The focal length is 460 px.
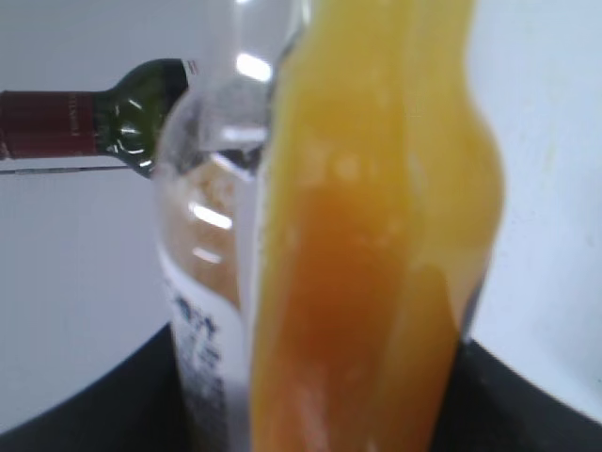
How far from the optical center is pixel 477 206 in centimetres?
18.7

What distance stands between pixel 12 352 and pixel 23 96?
0.29m

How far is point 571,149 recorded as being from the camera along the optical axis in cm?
16.1

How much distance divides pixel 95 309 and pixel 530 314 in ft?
1.15

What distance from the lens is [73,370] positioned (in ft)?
1.35

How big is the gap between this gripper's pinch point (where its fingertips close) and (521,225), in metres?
0.11

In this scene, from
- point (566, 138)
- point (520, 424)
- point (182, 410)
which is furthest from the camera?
point (566, 138)

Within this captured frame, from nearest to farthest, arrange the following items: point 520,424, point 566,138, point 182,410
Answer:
point 520,424, point 182,410, point 566,138

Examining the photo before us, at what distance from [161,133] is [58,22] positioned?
8.05 inches

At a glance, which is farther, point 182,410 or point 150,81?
point 150,81

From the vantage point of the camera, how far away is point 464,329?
0.21 m

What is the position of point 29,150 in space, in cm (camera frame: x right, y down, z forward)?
(-11.1, -2.5, 18.8)

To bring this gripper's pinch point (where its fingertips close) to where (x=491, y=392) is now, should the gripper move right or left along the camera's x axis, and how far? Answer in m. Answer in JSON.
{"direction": "right", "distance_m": 0.029}

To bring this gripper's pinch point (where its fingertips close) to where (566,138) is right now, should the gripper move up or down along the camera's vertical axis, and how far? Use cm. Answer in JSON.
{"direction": "up", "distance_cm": 5.8}

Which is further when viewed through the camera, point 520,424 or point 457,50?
point 457,50

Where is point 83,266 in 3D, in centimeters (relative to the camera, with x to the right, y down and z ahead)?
(-18.4, 4.4, 38.8)

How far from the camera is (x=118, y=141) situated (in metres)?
0.20

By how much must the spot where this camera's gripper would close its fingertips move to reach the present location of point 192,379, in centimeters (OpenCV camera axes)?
(-2.2, -0.3, -3.8)

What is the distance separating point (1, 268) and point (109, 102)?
249mm

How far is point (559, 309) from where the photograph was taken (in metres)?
0.17

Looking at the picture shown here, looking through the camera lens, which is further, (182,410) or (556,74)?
(556,74)

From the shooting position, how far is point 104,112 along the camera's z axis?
7.57 inches

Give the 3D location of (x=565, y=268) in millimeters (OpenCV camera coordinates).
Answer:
(92, 20, 163)

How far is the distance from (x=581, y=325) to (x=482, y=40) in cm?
12.0

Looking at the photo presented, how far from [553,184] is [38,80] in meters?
0.34

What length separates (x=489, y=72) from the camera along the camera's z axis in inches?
7.71

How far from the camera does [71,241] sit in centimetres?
37.9
